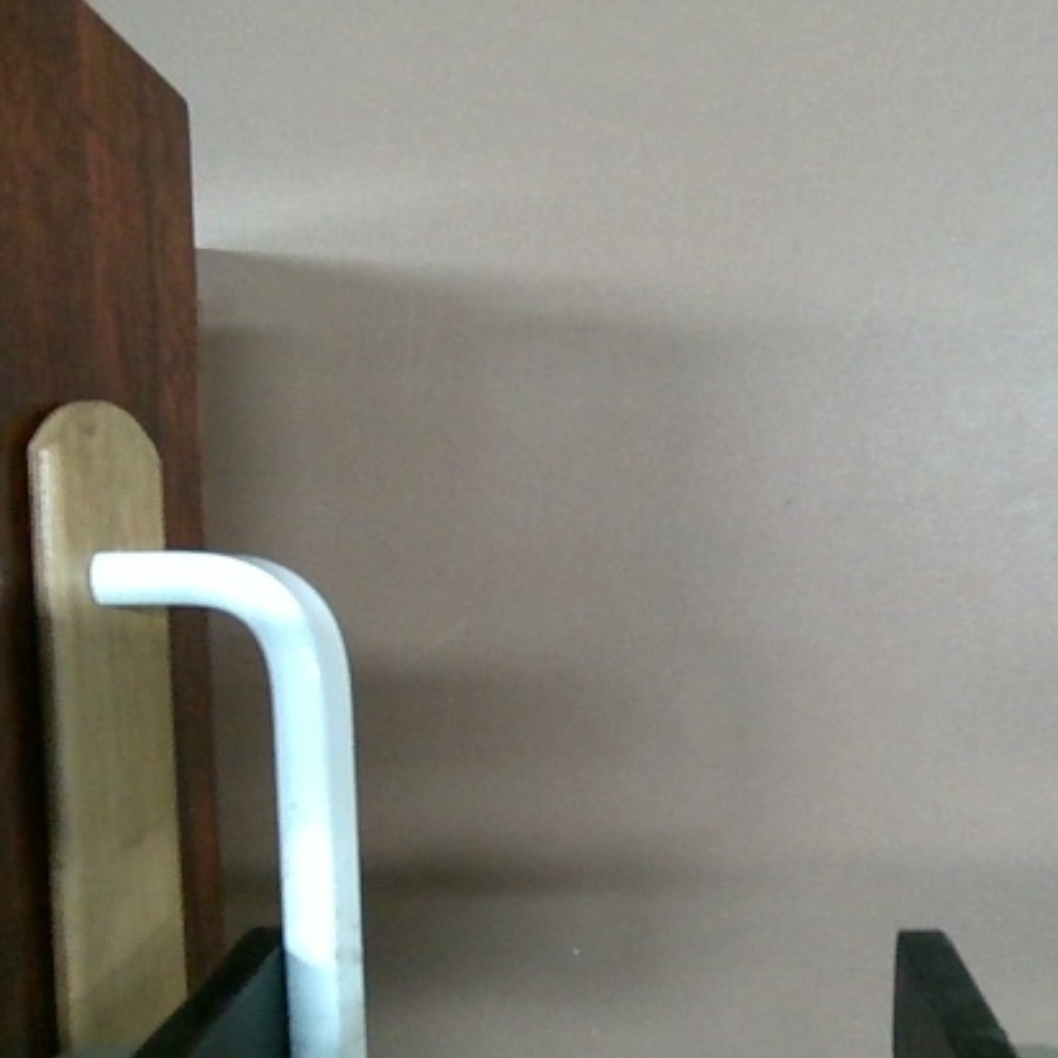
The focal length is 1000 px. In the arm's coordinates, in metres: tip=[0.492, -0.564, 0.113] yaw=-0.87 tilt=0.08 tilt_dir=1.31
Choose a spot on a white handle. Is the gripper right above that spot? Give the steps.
White handle: pixel (313, 864)
Where the gripper would land: (650, 822)
Error right in the picture ≈ -0.037 m
Error up in the picture ≈ 0.030 m (as if seen from straight overhead; perspective puts the point's pixel below the landing spot)
Picture right, in the arm's axes = (cos(yaw), sin(yaw)) = (cos(-0.87), sin(-0.87)) = (0.645, -0.764)
Picture up, in the arm's axes = (-sin(yaw), cos(yaw)) = (0.764, 0.645)
Move = error right × picture right + error up × picture up = -0.037 × (0.645, -0.764) + 0.030 × (0.764, 0.645) = (-0.001, 0.048) m
New position = tip + move = (0.492, -0.564) + (-0.001, 0.048) = (0.491, -0.516) m
Length of the move = √((-0.001)² + 0.048²) = 0.048 m
Lined up (within 0.02 m)? 0.048 ≥ 0.02, so no
